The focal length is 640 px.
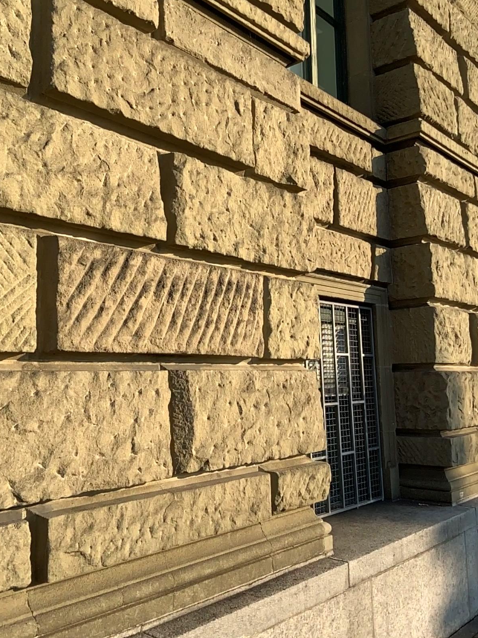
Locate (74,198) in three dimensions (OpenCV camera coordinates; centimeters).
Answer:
(-64, -47, 245)

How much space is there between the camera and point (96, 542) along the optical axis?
239 centimetres

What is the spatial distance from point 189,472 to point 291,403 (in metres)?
0.76

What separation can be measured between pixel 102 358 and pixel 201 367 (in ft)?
1.84

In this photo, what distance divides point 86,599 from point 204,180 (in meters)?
1.87

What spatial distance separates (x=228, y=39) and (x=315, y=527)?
8.79 ft

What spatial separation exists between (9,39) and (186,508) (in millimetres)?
2018

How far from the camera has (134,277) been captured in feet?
8.58

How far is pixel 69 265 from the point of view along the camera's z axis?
2392mm

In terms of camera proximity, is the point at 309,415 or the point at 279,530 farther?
the point at 309,415

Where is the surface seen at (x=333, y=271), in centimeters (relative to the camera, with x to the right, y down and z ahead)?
(68, -35, 463)

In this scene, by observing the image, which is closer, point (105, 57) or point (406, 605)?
point (105, 57)

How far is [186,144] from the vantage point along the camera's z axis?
9.87 ft

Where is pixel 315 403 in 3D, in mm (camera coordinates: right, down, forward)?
(423, 467, 3576)

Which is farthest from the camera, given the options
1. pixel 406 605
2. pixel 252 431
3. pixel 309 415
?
pixel 406 605

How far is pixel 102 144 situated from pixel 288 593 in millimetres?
2231

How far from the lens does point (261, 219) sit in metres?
3.42

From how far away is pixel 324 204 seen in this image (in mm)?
4527

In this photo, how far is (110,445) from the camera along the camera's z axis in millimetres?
2476

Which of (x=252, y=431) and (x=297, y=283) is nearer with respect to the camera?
(x=252, y=431)

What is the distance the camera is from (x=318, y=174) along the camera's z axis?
4.46 meters

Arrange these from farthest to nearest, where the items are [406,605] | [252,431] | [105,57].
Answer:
[406,605] → [252,431] → [105,57]

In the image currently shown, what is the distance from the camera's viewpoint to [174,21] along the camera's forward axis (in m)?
3.07
